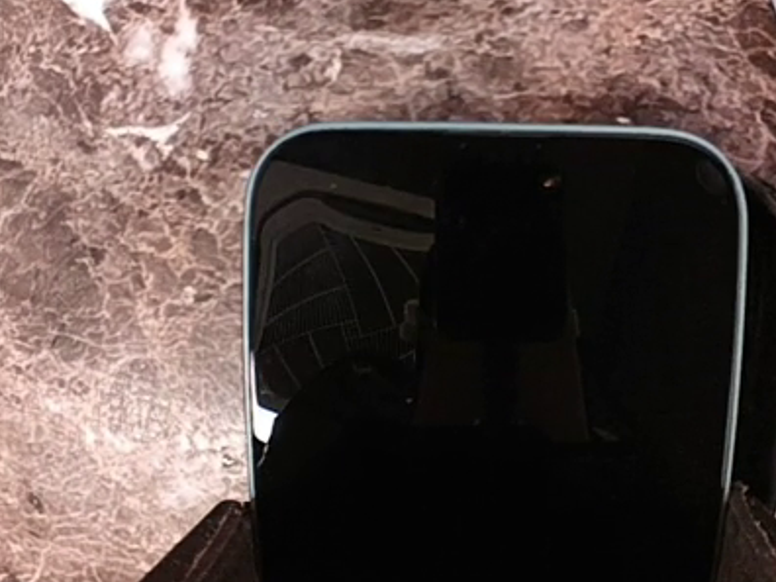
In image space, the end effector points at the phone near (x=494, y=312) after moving up.
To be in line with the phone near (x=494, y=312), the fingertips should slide 0.1 cm to the right.
